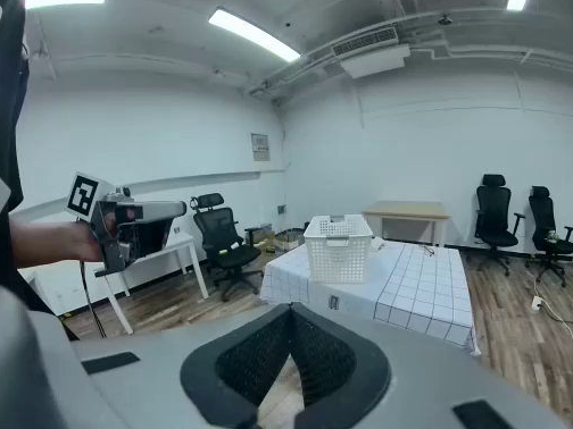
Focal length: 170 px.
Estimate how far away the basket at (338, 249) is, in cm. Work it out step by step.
Actual size ≈ 24.1 cm
Edge pixels: (305, 249), (370, 249)
Apparent size = 370 - 305 = 65 px
Depth = focal length · actual size / apparent size = 170 · 24.1 / 65 = 63.0 cm
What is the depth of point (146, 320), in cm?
136.9
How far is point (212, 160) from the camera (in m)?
2.604
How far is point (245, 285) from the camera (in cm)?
205.6
